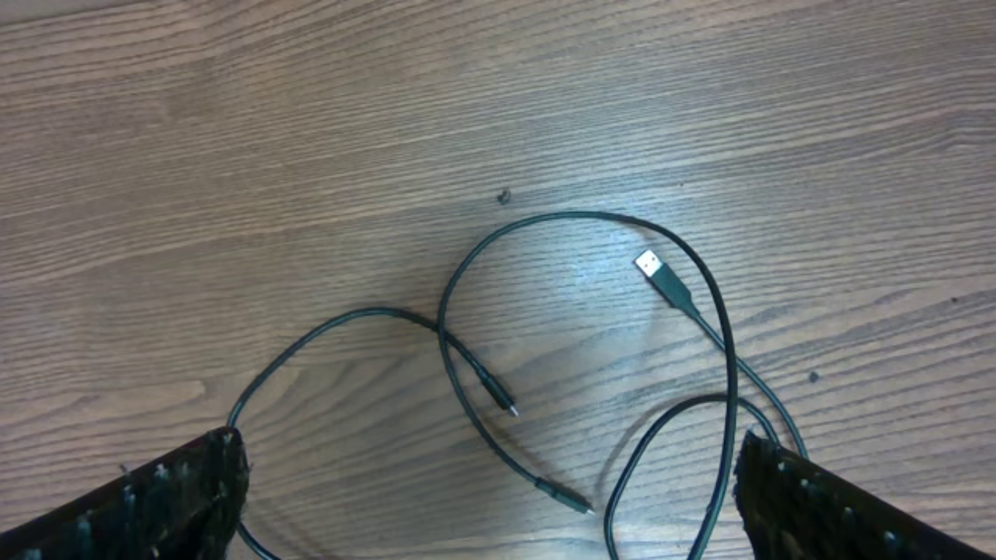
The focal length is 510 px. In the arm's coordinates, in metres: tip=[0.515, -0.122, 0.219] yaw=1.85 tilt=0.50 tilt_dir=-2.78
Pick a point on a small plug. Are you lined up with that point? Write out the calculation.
Small plug: at (557, 492)
Where the gripper would land: (513, 348)
Gap right in the picture ≈ 0.027 m
Gap up in the picture ≈ -0.088 m
Picture right, in the arm's axes = (cos(yaw), sin(yaw)) = (cos(1.85), sin(1.85)) = (-0.276, 0.961)
Picture up, in the arm's axes = (-sin(yaw), cos(yaw)) = (-0.961, -0.276)
Move = gap right · picture right + gap up · picture up = 0.027 · (-0.276, 0.961) + (-0.088) · (-0.961, -0.276) = (0.077, 0.050) m
New position = tip + move = (0.515, -0.122) + (0.077, 0.050) = (0.592, -0.072) m
Distance to move = √(0.077² + 0.050²) = 0.092 m
Lined up (within 0.02 m)? 0.092 ≥ 0.02, so no
